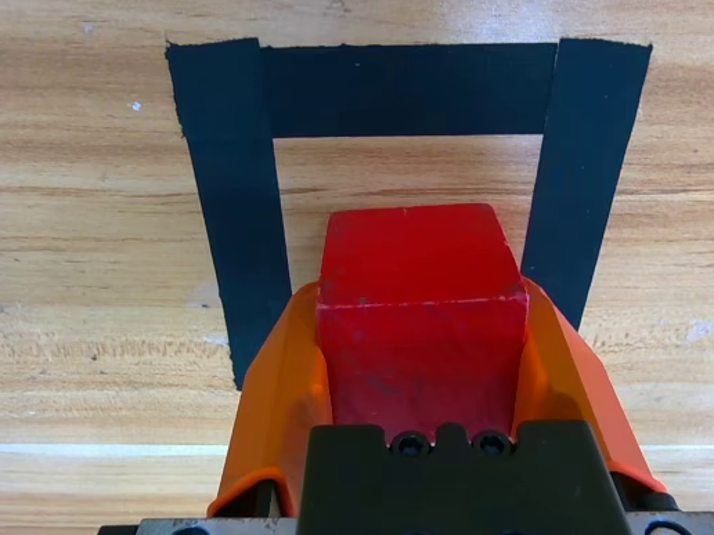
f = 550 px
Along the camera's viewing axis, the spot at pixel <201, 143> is 128mm out.
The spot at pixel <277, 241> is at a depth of 142mm.
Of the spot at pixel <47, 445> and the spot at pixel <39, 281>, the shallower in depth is the spot at pixel <39, 281>.
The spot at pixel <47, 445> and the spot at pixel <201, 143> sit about 132mm from each other.
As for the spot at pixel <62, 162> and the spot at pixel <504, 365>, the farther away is the spot at pixel <62, 162>.
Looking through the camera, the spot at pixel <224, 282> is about 150mm away.
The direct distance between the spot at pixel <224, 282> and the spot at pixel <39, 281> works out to 51mm.
